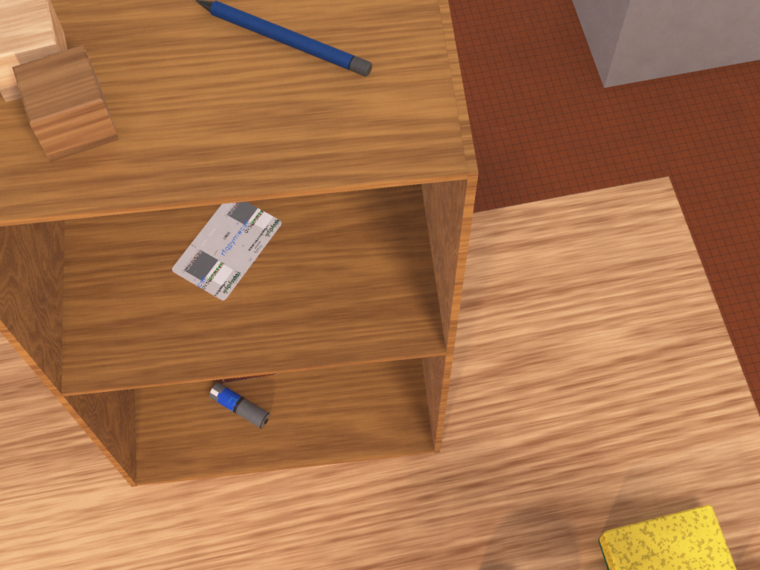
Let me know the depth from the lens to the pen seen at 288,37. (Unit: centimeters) 63.6 cm
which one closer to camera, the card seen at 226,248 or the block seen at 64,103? the block
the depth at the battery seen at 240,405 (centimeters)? 109.6 cm
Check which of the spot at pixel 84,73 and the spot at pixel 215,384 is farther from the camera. the spot at pixel 215,384
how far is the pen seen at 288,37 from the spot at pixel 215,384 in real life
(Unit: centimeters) 56.3 cm
